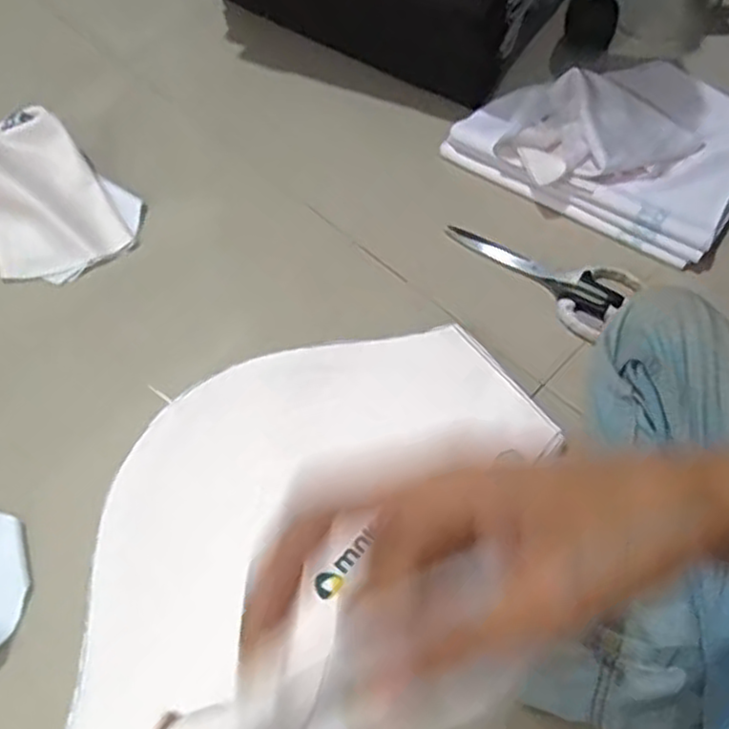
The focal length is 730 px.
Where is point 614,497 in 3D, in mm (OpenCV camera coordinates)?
(75, 40, 209)

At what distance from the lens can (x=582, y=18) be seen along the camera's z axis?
79.5cm

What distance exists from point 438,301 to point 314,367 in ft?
0.447

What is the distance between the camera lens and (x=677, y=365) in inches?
19.64

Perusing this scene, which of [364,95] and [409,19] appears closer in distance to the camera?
[409,19]

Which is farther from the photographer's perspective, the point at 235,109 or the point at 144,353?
the point at 235,109

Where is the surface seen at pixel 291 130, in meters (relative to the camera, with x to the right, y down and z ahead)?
(-0.070, -0.237, 0.799)

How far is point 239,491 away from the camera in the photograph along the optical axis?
2.046 ft

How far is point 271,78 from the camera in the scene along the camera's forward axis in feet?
2.756

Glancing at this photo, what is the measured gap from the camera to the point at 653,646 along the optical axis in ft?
1.454

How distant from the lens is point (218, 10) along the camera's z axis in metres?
0.912

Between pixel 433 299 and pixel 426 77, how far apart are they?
0.252 meters

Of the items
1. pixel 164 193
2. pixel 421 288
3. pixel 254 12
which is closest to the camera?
pixel 421 288

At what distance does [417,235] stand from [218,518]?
33.1 centimetres

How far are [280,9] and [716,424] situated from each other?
2.090ft

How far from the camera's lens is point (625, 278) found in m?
0.662

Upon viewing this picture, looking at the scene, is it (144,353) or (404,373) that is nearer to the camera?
(404,373)

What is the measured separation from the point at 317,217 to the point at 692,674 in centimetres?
53.0

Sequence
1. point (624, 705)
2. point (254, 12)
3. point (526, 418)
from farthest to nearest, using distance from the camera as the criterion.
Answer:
point (254, 12), point (526, 418), point (624, 705)

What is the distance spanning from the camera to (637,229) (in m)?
0.677

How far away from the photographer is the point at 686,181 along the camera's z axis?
67.3 centimetres

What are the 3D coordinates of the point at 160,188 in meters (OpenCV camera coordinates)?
(-0.195, -0.169, 0.774)

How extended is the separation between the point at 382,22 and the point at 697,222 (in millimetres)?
359
